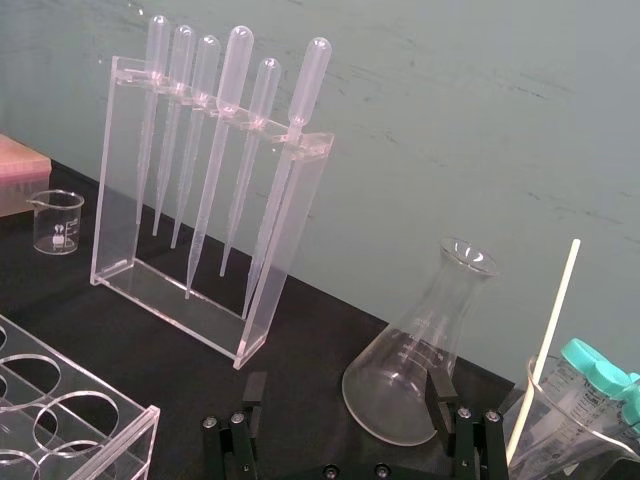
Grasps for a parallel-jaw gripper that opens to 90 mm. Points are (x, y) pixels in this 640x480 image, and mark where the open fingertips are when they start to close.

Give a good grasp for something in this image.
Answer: [[12, 229], [94, 224]]

